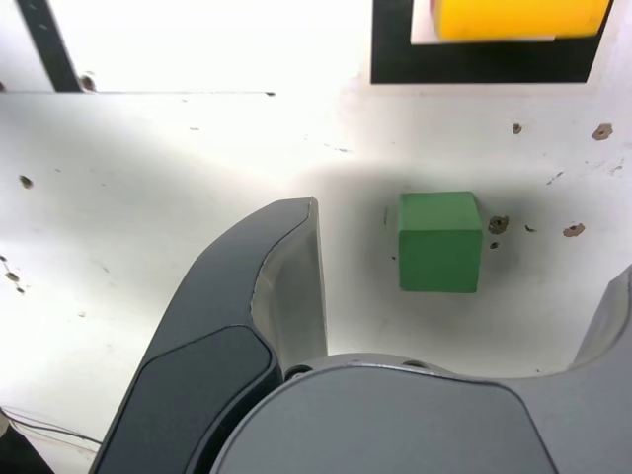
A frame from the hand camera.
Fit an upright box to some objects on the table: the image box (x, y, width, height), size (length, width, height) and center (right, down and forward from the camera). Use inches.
green cube: [399, 192, 84, 100], [1.5, 1.5, 1.6], [2.6, 0.0, 8.3] in

